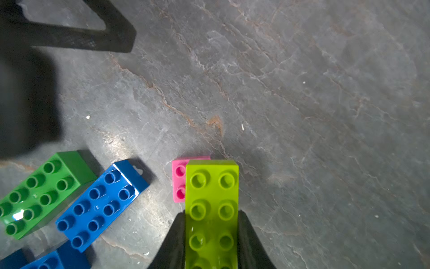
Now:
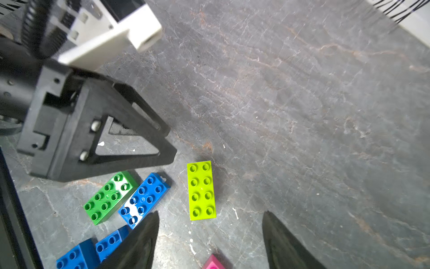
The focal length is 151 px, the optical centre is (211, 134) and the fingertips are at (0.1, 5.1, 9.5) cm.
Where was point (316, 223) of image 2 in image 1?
[365, 256]
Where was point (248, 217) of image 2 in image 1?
[268, 240]
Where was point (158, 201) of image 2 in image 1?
[124, 210]
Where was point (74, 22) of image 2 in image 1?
out of view
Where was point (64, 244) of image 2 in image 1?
out of view
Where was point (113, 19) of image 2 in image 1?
out of view
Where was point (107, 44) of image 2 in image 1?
out of view
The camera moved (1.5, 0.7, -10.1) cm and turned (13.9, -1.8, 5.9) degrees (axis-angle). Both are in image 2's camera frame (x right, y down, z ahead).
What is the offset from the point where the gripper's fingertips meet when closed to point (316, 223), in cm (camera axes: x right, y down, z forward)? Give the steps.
Match in image 1: (365, 256)
Lens distortion: small
Corrected for the turn = (365, 256) rotated by (-13.9, 1.8, -5.9) degrees = (438, 316)
Shift in x = 438 - 316 = 122 px
Pixels from centre = 438 - 211 = 227 px
Depth = (focal length * move right - pixels from centre * move ahead) / shift = (151 * 1.5 - 227 * (-10.1)) / 122 = (226.5 - (-2292.7)) / 122 = 2519.2 / 122 = 20.6 cm
Right of the camera: about 14.4 cm
Down from the camera: about 11.3 cm
Offset = (right, down, depth) - fingertips = (14.4, 11.3, 20.6) - (0.1, 5.1, 9.5) = (14.3, 6.2, 11.1) cm
Would the fingertips close on that exact spot? no
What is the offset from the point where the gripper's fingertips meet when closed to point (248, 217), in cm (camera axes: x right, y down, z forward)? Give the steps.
Match in image 1: (268, 240)
Lens distortion: small
Corrected for the turn = (268, 240) rotated by (-13.9, 1.8, -5.9) degrees = (304, 301)
Shift in y = 301 - 217 = 84 px
Pixels from centre = 301 - 134 = 167 px
Depth = (focal length * move down - pixels from centre * move ahead) / shift = (151 * 0.7 - 167 * (-10.1)) / 84 = (105.7 - (-1686.7)) / 84 = 1792.4 / 84 = 21.3 cm
Right of the camera: about 5.3 cm
Down from the camera: about 10.9 cm
Offset = (right, down, depth) - fingertips = (5.3, 10.9, 21.3) - (0.1, 5.1, 9.5) = (5.2, 5.8, 11.8) cm
Would the fingertips close on that exact spot? no
